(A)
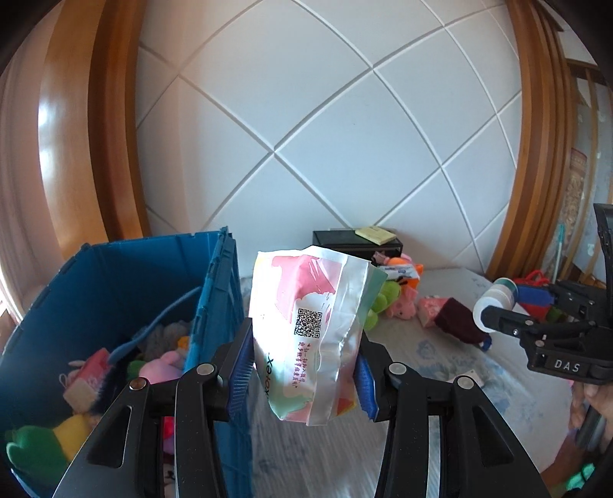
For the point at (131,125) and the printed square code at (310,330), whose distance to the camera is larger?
The point at (131,125)

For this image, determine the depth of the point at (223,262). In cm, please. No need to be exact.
About 38 centimeters

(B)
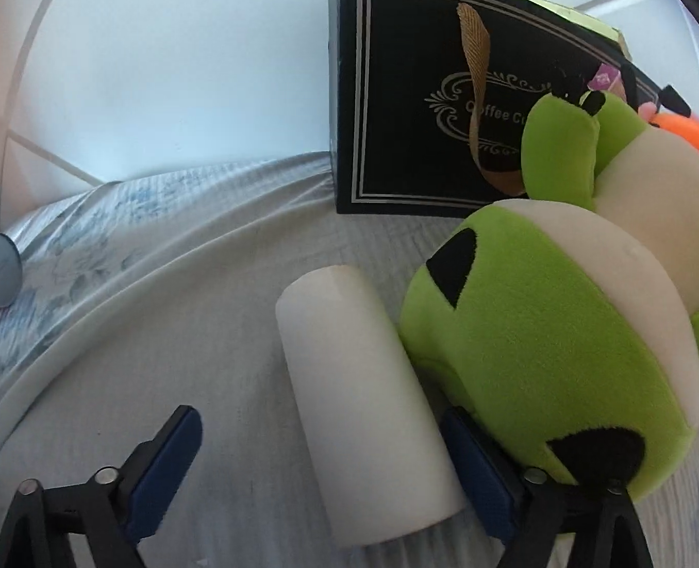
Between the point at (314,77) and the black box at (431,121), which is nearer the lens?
The black box at (431,121)

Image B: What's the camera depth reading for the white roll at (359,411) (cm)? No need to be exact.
About 9 centimeters

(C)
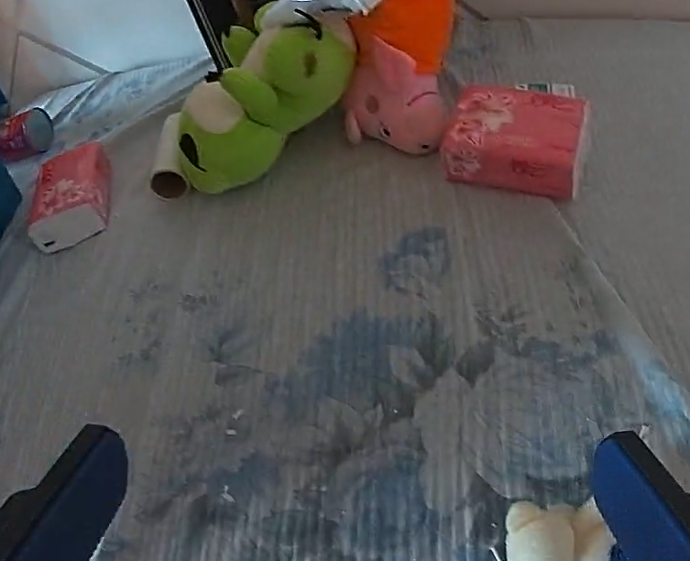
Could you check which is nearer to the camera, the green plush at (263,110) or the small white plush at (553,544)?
The small white plush

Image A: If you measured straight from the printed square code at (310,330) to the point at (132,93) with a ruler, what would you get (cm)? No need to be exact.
About 81 centimeters

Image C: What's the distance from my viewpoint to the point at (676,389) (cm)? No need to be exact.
About 33 centimeters

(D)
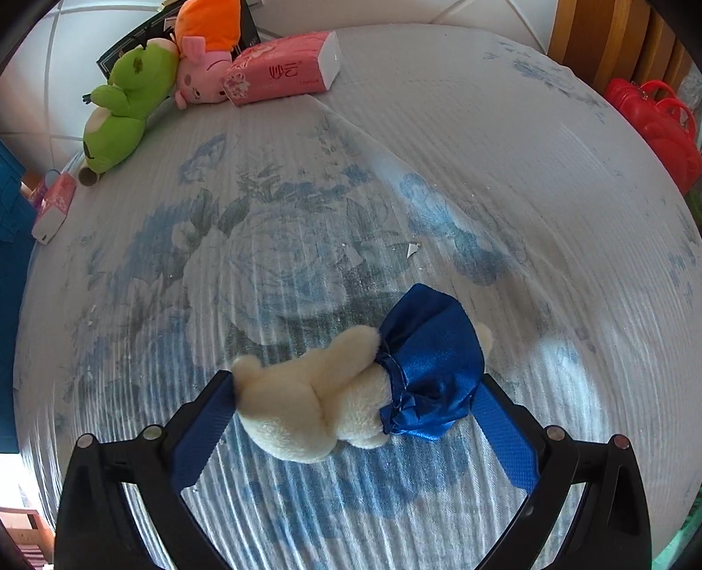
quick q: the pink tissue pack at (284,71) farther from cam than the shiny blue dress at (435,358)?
Yes

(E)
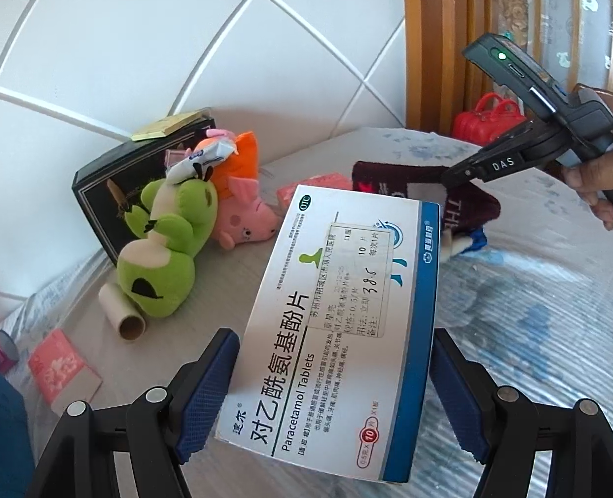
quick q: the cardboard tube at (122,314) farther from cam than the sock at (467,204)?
Yes

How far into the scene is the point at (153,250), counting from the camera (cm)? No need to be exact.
About 36 centimeters

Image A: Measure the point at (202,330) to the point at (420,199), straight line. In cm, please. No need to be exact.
About 83 centimeters

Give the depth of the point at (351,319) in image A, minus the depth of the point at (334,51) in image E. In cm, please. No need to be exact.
-60 centimeters

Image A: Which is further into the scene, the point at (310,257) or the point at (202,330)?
The point at (202,330)

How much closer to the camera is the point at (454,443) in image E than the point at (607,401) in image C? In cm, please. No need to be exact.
12 centimeters

